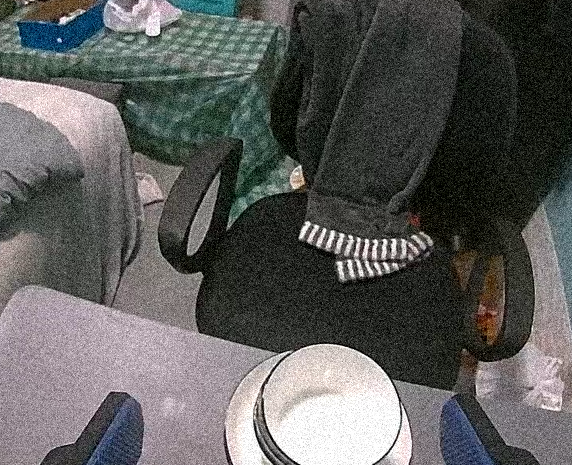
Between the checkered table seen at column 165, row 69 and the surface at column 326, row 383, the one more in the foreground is the surface at column 326, row 383.
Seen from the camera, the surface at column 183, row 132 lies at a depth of 158 centimetres.
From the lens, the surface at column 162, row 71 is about 147 centimetres away.
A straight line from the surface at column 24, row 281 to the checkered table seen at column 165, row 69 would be 86 centimetres long.
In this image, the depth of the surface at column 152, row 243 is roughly 144 centimetres.
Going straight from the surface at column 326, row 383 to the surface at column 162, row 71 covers 134 centimetres.
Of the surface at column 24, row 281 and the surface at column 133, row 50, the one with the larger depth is the surface at column 133, row 50.
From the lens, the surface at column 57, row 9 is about 148 centimetres away.
